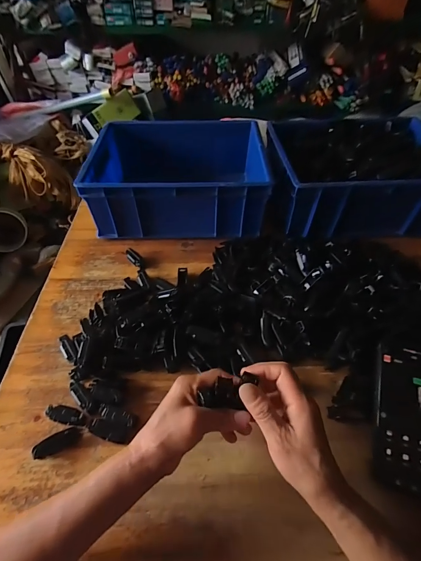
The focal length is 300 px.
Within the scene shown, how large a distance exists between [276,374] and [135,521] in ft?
0.686

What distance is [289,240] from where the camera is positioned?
584 millimetres

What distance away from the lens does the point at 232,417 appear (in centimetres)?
28.6

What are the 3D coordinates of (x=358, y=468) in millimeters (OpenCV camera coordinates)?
(165, 211, 342)

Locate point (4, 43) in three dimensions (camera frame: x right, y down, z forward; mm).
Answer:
(-1045, -1204, 1462)

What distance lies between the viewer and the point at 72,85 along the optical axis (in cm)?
164.7

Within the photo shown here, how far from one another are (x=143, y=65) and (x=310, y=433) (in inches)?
73.42

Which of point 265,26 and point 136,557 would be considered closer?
point 136,557

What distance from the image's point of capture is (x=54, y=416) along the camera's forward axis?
36.2 centimetres

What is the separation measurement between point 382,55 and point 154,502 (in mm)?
2109

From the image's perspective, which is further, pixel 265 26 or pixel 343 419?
pixel 265 26

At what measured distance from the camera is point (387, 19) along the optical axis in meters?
1.385

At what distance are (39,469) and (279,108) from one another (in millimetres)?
1936

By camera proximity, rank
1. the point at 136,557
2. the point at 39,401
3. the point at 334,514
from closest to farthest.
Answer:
the point at 334,514
the point at 136,557
the point at 39,401

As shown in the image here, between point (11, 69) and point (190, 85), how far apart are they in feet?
3.113

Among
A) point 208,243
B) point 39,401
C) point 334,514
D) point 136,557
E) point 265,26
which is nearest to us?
point 334,514

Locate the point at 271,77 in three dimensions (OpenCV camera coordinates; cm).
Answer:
(31.5, -105.3, 152.8)

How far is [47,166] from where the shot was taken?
1259 mm

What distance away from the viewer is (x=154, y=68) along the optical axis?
156.6cm

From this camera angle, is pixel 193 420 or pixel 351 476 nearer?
pixel 193 420

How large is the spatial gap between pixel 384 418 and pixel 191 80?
1.769 m

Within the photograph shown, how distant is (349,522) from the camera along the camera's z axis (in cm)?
24.6

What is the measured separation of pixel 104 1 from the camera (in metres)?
1.346
